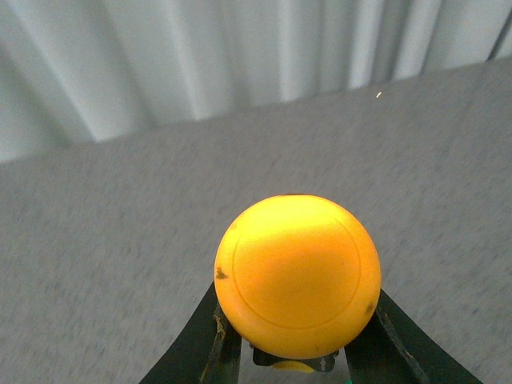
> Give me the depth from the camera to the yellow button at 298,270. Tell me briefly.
About 6.8 cm from the camera.
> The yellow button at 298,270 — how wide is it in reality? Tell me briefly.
I'd put it at 3.7 cm.
